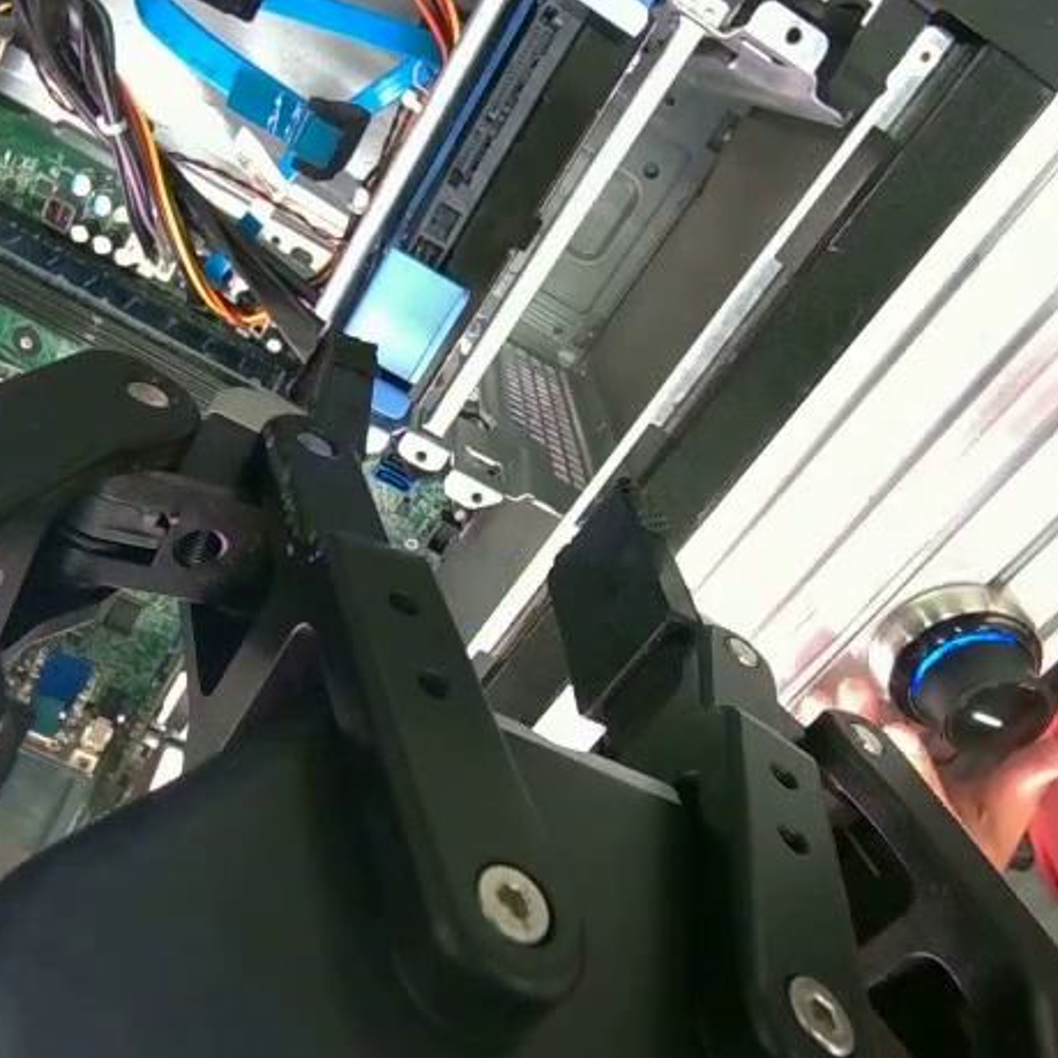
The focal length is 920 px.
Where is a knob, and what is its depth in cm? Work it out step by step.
Location: (969, 662)
Endpoints: (904, 715), (1032, 624)
Apparent span = sqrt((1032 - 904)^2 + (715 - 624)^2) = 157 px
Real span ≈ 6.9 cm
Depth = focal length * real span / apparent span = 920 * 6.9 / 157 = 40.4 cm
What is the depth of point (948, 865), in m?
0.096
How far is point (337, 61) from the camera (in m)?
0.334
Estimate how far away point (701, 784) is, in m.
0.092
